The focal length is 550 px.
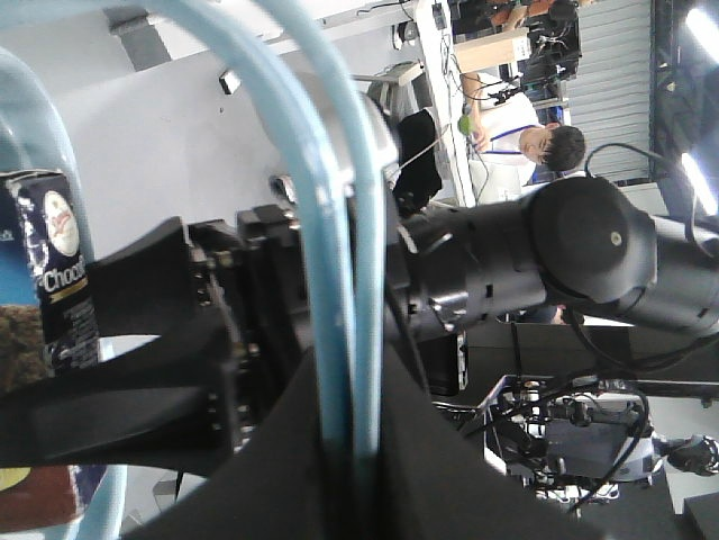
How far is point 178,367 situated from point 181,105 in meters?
1.82

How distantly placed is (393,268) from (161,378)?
108mm

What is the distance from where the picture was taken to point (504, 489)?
68mm

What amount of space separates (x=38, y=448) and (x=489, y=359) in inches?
13.98

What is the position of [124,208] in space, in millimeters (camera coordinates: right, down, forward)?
(-613, -101, 1542)

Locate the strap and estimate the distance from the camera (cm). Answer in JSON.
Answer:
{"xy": [366, 383], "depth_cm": 8.4}

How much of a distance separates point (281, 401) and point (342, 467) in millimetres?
15

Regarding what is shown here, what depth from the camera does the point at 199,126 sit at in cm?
195.7

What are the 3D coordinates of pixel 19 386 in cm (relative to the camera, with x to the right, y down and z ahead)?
(-11.1, 4.8, 19.1)

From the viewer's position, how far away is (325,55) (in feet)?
0.29

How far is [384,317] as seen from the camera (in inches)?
8.86

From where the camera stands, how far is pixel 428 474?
7.2 centimetres

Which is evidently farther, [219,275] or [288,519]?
[219,275]

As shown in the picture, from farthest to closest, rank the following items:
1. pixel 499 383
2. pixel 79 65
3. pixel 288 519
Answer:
pixel 79 65
pixel 499 383
pixel 288 519

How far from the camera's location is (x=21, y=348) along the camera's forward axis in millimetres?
181

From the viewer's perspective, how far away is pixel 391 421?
88 mm

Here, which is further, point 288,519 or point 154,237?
point 154,237

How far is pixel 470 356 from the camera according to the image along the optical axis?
0.47 metres
